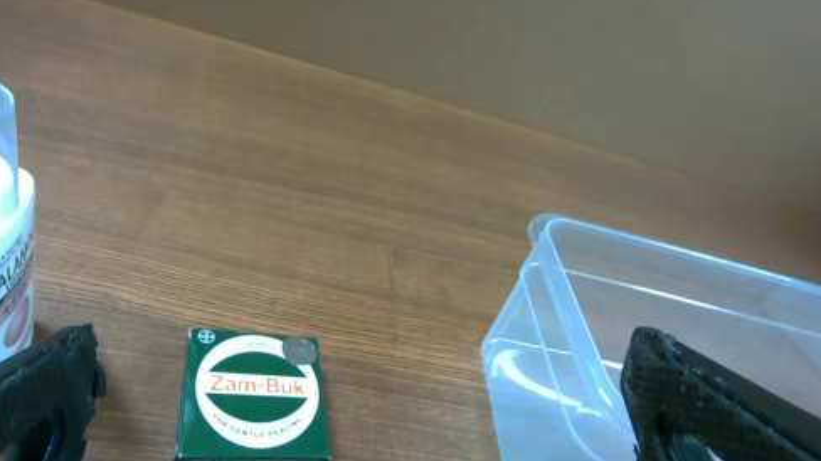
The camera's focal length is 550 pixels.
the container seen at column 798, row 335 sideways distance from gripper: right: 28 centimetres
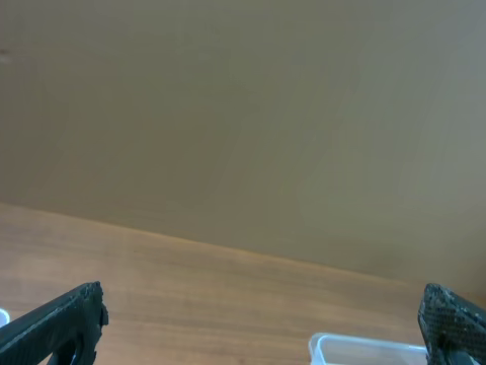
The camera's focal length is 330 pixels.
the container seen at column 336, row 349 sideways distance from gripper: right: 7 centimetres
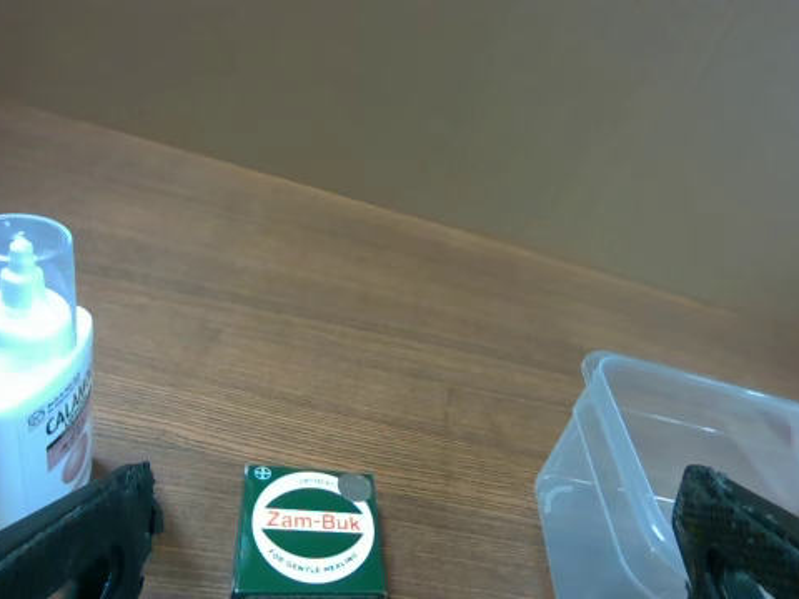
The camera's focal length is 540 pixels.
the green Zam-Buk box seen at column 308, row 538 sideways distance from gripper: left: 5 centimetres
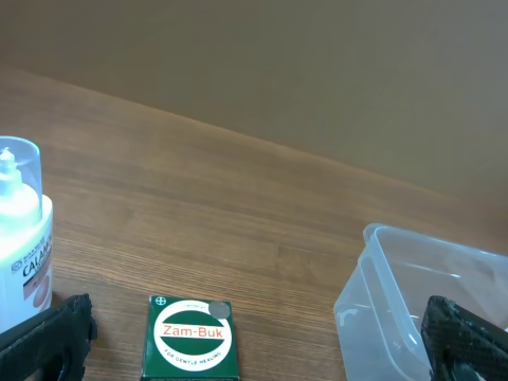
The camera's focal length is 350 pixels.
the container seen at column 415, row 266 sideways distance from gripper: right: 14 centimetres
